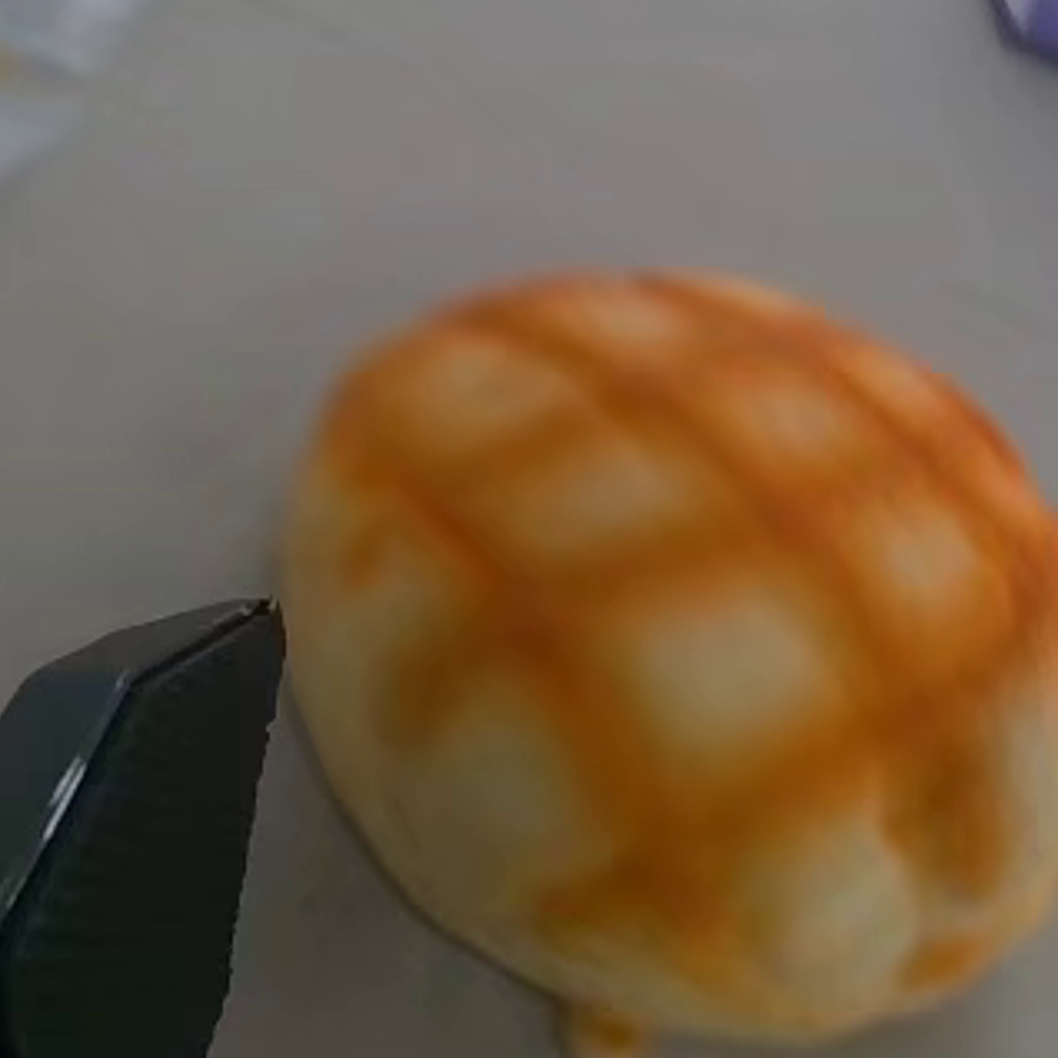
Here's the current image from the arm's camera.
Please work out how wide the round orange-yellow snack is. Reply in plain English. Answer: The round orange-yellow snack is approximately 7.9 cm in width.
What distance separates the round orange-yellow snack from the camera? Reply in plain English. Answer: The picture puts the round orange-yellow snack at a depth of 11.3 cm.
